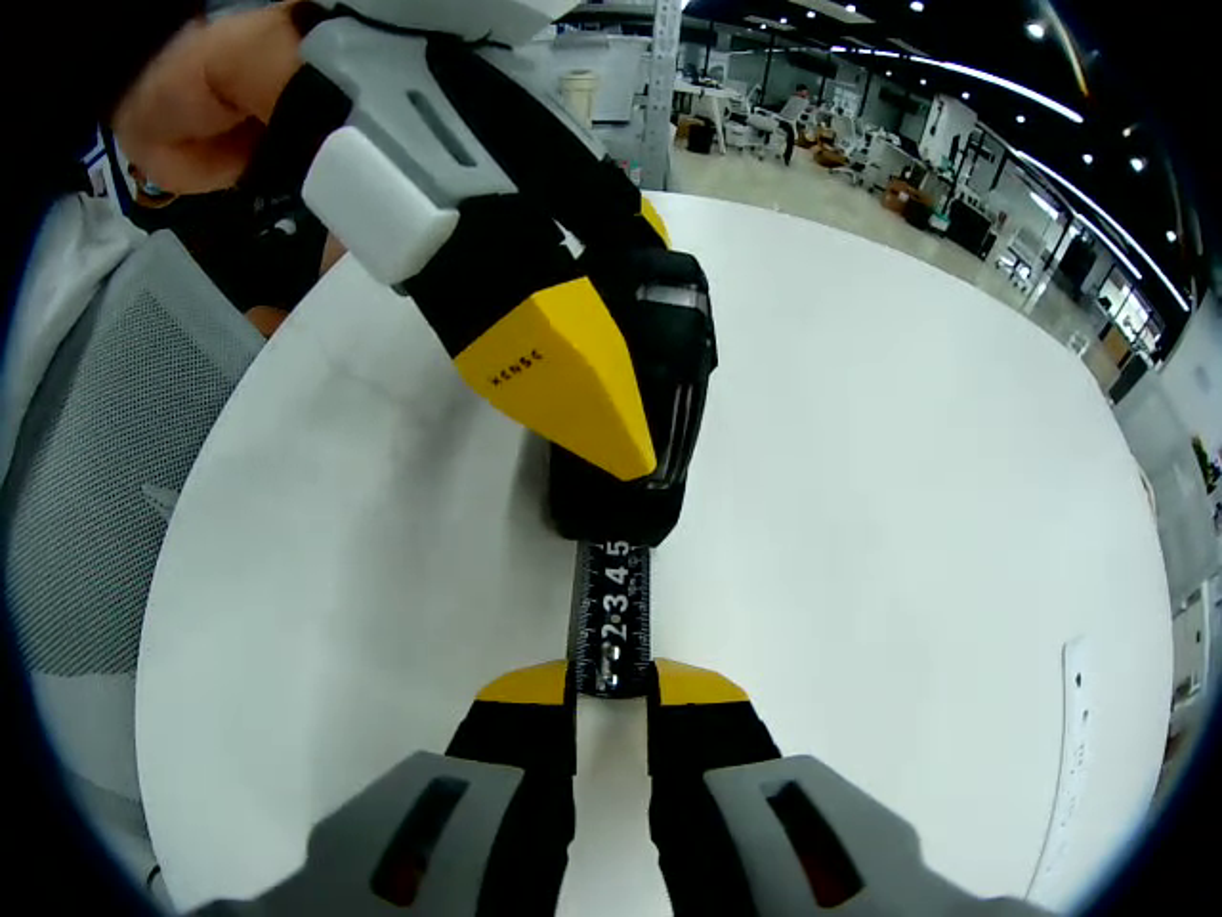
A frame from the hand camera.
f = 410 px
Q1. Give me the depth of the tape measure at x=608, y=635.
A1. about 0.115 m

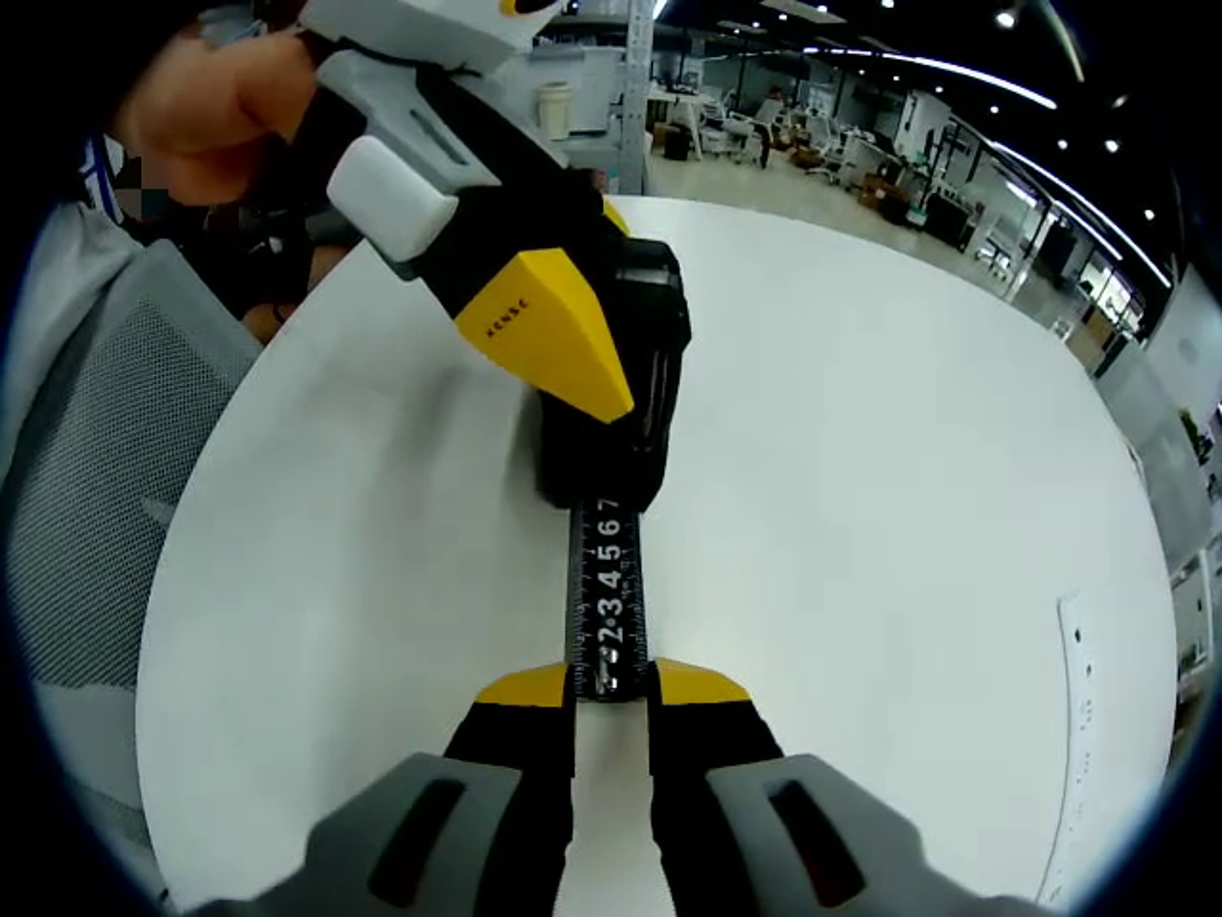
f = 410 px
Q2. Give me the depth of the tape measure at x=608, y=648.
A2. about 0.115 m

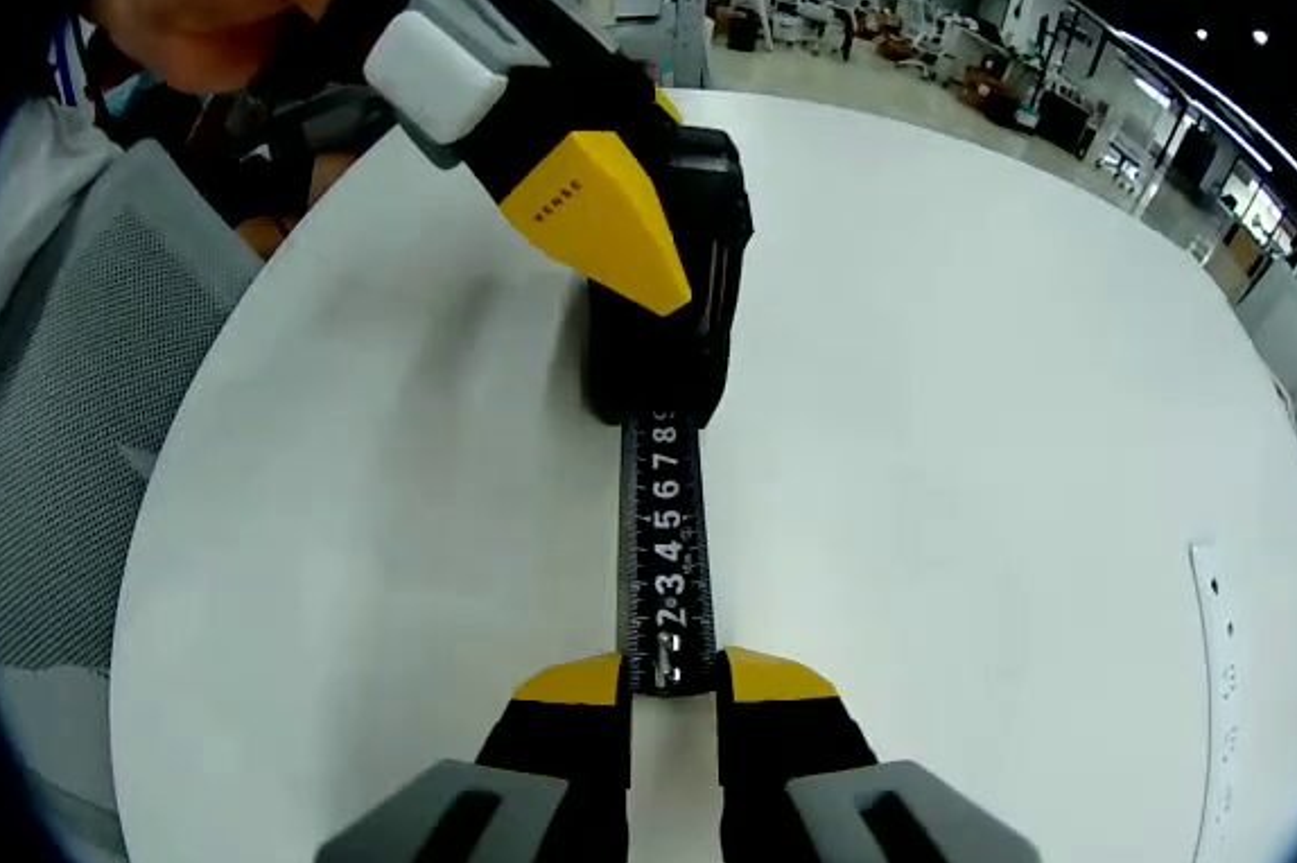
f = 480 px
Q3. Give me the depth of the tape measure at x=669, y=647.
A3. about 0.114 m

